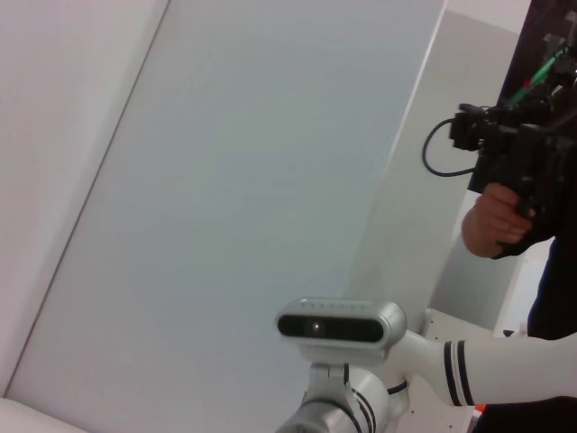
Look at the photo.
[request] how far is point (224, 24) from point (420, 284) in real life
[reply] Somewhere around 133.6 cm.
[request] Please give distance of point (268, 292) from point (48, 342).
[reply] Close to 31.0 cm.
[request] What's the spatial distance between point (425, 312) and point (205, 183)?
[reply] Estimated: 127.8 cm.
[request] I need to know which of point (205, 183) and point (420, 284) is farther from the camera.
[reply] Point (420, 284) is more distant.
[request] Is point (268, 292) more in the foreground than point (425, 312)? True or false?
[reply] True
